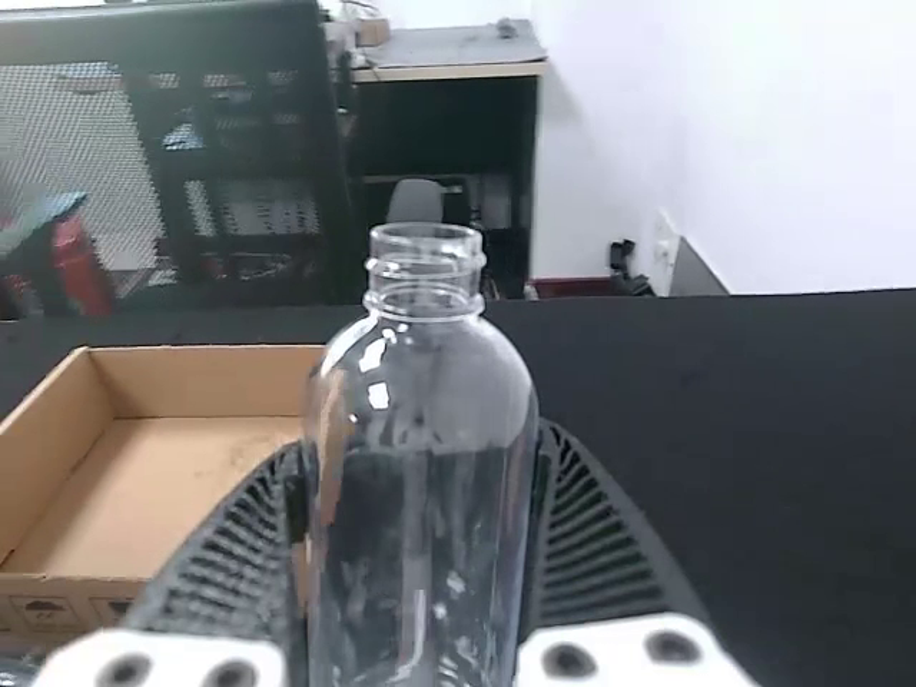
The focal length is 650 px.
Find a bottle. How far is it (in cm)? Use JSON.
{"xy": [421, 407], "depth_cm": 10.7}
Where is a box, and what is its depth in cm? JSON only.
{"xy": [132, 440], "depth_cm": 38.0}
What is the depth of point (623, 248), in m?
1.758
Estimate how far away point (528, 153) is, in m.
1.662
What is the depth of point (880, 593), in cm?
26.6
